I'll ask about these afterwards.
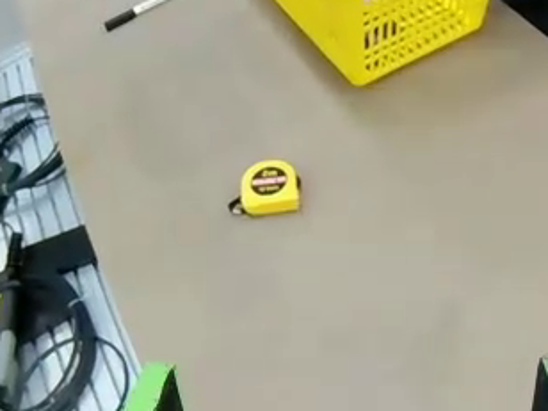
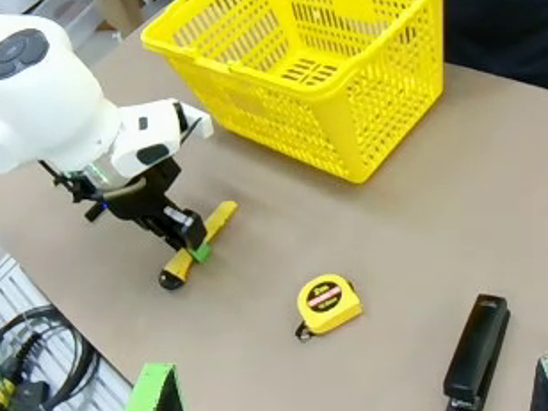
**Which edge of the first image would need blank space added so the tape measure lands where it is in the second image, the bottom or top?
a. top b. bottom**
a

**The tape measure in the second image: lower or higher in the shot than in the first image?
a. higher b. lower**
b

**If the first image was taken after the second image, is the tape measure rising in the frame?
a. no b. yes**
b

